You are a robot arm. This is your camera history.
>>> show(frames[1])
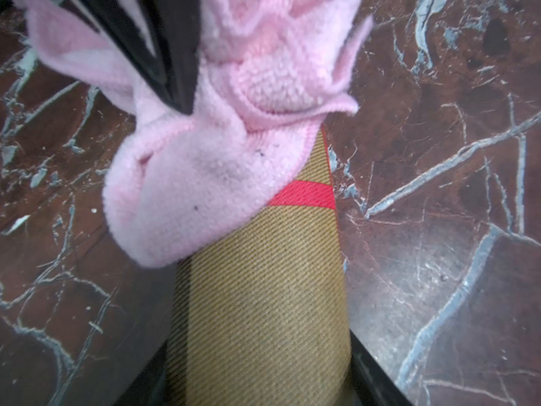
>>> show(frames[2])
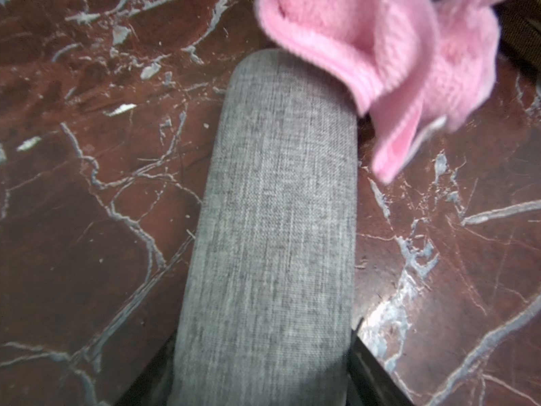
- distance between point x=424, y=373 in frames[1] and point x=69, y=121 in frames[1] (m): 0.239
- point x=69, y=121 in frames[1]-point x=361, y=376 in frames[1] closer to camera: point x=361, y=376 in frames[1]
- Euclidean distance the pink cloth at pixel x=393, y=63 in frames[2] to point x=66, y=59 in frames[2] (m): 0.174
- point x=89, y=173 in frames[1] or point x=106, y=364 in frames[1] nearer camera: point x=106, y=364 in frames[1]
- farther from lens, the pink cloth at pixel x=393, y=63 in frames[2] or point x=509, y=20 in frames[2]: point x=509, y=20 in frames[2]
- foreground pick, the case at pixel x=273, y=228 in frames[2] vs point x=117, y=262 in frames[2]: case at pixel x=273, y=228 in frames[2]
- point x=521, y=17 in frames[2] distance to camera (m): 0.147
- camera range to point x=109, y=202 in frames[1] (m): 0.076
